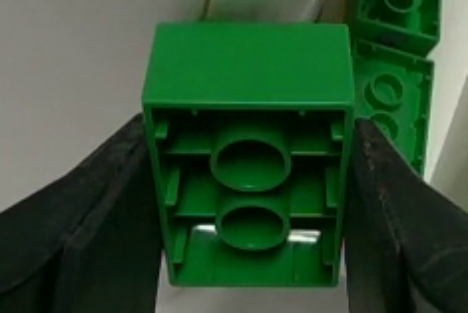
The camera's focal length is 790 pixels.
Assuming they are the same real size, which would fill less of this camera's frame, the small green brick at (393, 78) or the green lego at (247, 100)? the small green brick
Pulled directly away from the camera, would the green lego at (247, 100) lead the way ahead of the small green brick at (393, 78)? no
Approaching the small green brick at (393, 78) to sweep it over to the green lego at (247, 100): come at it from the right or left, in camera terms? right
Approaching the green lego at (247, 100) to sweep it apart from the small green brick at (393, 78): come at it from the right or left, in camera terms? right
